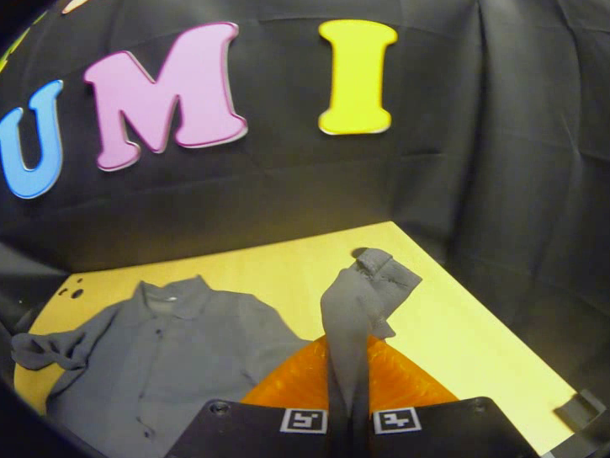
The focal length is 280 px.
* **the spot at pixel (353,99) depth from viewpoint:** 509 mm
* **measured depth of the spot at pixel (442,199):** 675 mm
* **nearer the camera, the spot at pixel (172,161) or the spot at pixel (422,158):** the spot at pixel (172,161)
* **extra depth of the spot at pixel (489,224) over the spot at pixel (500,80):** 150 mm
* **the spot at pixel (517,361) z distance from camera:** 241 mm
* **point-to-point distance the spot at pixel (172,161)–the spot at pixel (517,361):** 737 mm
